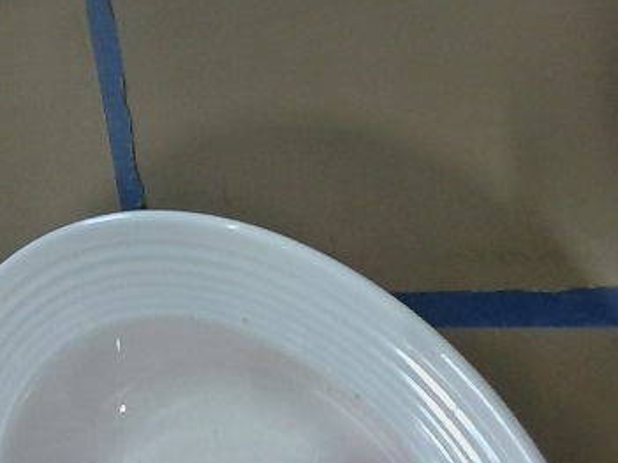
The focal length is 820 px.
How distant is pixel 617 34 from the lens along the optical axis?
179 mm

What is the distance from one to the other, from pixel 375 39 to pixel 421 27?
1.3 cm

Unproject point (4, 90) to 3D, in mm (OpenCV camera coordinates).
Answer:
(-99, -46, 271)

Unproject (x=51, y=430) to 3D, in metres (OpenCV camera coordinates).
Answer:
(-0.079, 0.061, 0.258)

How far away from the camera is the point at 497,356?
0.207 metres

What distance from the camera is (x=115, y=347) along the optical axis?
238 mm

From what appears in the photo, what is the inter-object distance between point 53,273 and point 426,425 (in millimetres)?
112

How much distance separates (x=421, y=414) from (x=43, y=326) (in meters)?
0.116

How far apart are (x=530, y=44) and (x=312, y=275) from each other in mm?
74

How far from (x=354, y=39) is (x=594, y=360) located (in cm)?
10.0

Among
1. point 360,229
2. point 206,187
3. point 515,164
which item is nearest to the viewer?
point 515,164

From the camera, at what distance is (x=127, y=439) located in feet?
0.848

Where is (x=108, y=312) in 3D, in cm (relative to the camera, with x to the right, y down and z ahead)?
(-5.5, 2.2, 23.0)

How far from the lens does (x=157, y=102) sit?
0.797 feet

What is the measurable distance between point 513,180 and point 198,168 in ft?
0.306

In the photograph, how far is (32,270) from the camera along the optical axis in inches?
9.23

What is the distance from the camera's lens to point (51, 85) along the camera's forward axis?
0.261 meters

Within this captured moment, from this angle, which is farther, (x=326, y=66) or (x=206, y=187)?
(x=206, y=187)

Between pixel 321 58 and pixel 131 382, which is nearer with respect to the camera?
pixel 321 58

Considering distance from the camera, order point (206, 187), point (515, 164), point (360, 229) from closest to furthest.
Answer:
point (515, 164)
point (360, 229)
point (206, 187)

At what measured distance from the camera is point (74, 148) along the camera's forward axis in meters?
0.262

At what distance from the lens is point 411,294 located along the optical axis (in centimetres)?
21.5

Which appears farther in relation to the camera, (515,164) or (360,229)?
(360,229)
